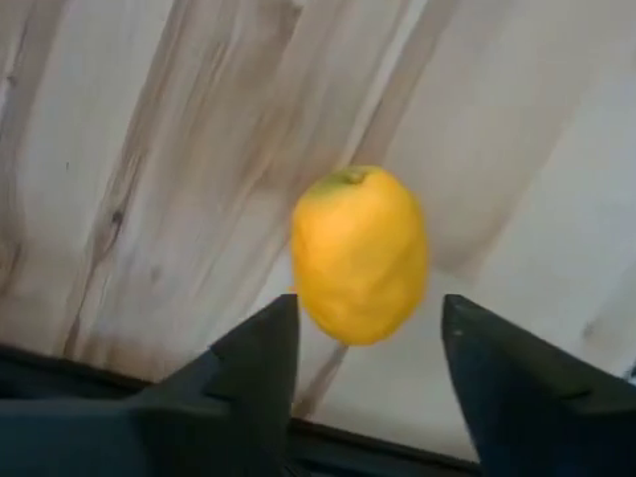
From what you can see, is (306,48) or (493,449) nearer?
(493,449)

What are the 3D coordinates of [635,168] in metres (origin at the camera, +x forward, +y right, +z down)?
(0.222, 0.171, -0.037)

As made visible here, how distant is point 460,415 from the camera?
0.26 metres

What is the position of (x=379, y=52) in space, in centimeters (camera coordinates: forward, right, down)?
(18.2, 2.6, -7.9)

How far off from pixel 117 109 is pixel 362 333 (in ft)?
0.43

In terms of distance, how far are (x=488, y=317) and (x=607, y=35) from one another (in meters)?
0.18

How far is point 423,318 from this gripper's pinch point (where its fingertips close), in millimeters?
130

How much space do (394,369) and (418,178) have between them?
108 mm

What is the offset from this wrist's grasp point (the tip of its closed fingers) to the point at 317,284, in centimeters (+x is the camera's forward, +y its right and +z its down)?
(5.1, -1.5, -0.3)

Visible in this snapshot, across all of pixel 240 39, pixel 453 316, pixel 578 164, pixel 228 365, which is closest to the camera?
pixel 228 365

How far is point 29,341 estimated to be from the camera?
0.647 ft

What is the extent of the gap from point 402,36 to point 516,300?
0.503ft

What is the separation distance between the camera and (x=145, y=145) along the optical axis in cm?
17.9

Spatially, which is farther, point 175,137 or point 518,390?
point 175,137

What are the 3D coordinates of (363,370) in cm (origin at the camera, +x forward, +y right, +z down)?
(23.4, 2.5, 7.2)

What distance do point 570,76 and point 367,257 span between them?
141mm

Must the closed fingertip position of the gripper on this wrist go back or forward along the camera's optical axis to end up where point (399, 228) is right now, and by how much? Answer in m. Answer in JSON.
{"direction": "forward", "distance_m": 0.046}

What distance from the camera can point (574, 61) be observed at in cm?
19.7

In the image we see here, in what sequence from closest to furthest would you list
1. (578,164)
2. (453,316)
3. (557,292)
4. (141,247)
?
(453,316), (141,247), (578,164), (557,292)

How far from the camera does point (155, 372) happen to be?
213 millimetres

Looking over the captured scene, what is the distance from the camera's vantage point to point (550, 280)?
23.6cm

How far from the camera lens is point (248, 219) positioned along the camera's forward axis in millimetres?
196

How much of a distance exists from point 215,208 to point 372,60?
0.307 ft

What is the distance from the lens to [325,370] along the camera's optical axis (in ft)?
0.75

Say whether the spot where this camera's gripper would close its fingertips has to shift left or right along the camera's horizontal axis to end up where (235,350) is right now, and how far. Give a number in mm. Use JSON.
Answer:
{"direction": "left", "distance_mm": 29}

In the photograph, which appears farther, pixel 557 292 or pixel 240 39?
pixel 557 292

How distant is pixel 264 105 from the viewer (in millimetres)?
181
